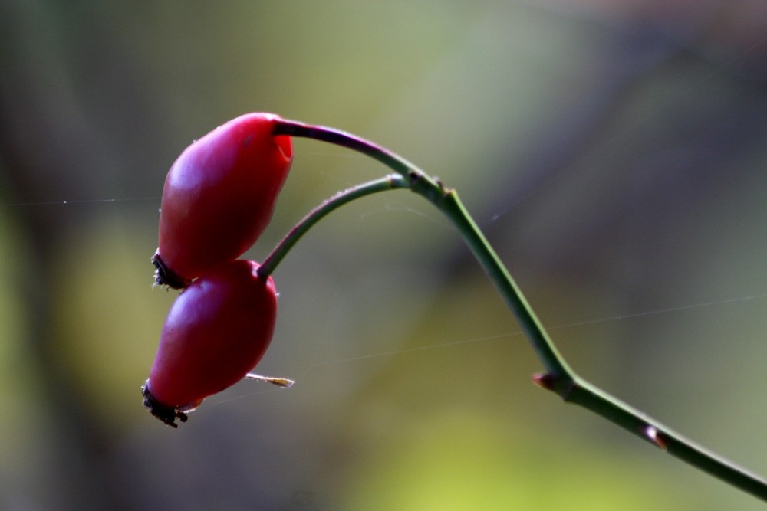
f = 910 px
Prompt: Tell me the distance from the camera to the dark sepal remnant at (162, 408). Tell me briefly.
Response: Approximately 9.8 cm.

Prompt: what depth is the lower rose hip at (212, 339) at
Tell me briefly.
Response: Roughly 9.2 cm.

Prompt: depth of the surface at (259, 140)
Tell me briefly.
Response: 9.1 cm from the camera.

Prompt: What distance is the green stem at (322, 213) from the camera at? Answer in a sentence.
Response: It's about 9.0 cm away.

